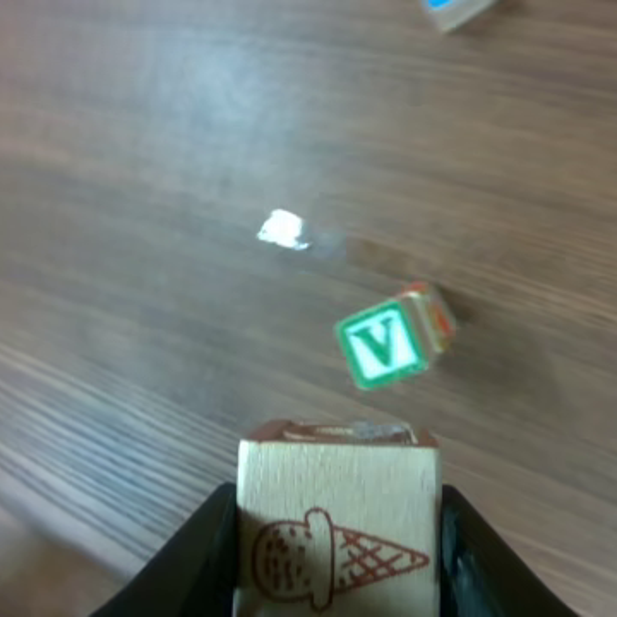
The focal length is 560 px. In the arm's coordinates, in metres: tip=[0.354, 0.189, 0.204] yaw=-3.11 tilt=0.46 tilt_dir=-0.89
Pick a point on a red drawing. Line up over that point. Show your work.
Red drawing: pixel (317, 559)
Spot straight below the gripper: (339, 511)
Offset right in the picture ~ 0.000 m
Offset up in the picture ~ -0.003 m
Picture right, in the arm's axes = (cos(yaw), sin(yaw)) = (cos(-3.11), sin(-3.11)) = (-1.000, -0.032)
Picture up, in the arm's axes = (-sin(yaw), cos(yaw)) = (0.032, -1.000)
Move = offset right * picture right + offset up * picture up = 0.000 * (-1.000, -0.032) + (-0.003) * (0.032, -1.000) = (0.000, 0.003) m
New position = tip + move = (0.354, 0.189) + (0.000, 0.003) = (0.354, 0.192) m
Length of the move = sqrt(0.000**2 + 0.003**2) = 0.003 m
Lined up before moving (within 0.02 m)? 0.003 < 0.02, so yes
